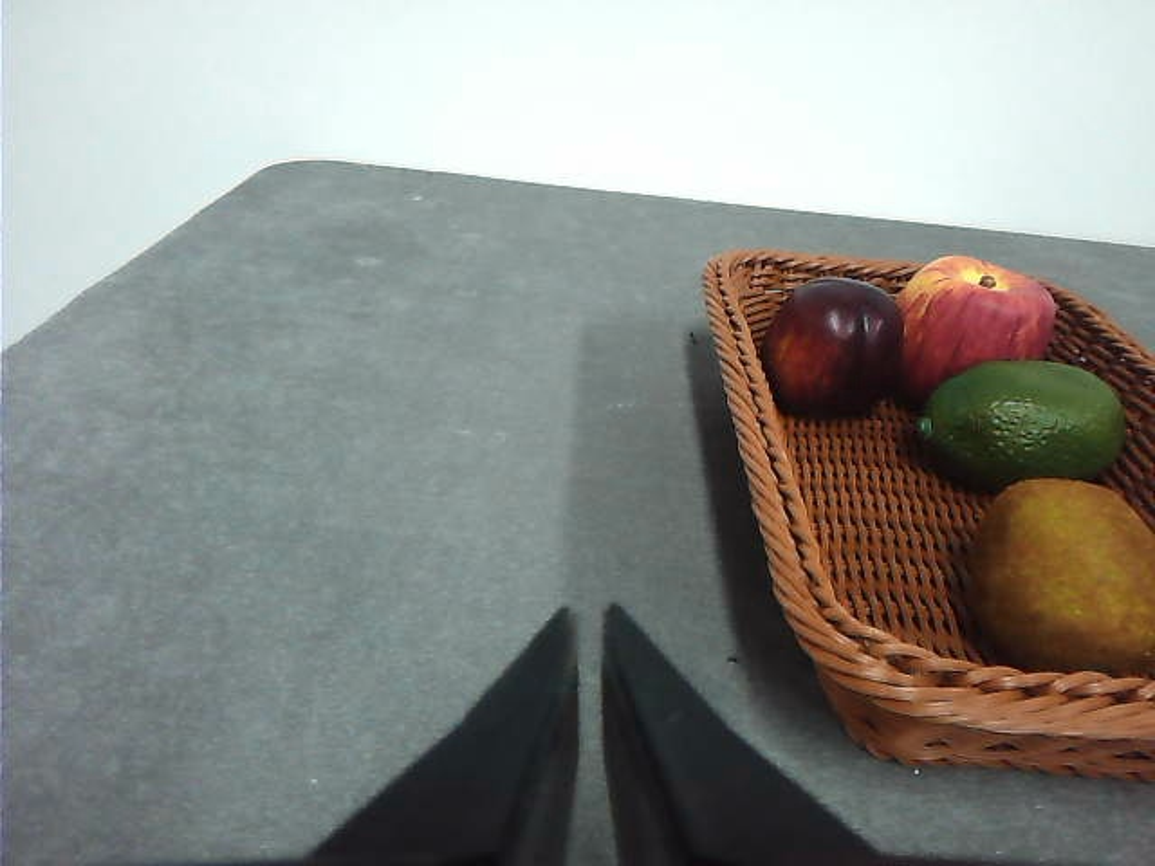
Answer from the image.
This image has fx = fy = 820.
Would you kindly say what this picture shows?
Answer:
The picture shows a brown woven basket of colorful fruit on a gray table, with the dark fingers of a gripper in the foreground.
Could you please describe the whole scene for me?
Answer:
A brown woven basket sits on the right side of a gray tabletop, holding a dark purple fruit, a red and yellow fruit, a green fruit and a brownish-yellow fruit. The rest of the table is mostly empty, with a plain pale background behind it. Two dark gripper fingers reach in from the bottom of the view.
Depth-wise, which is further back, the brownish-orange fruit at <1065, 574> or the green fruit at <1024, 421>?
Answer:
The green fruit.
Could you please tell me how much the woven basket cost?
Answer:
I can't tell the basket's price from the photo.
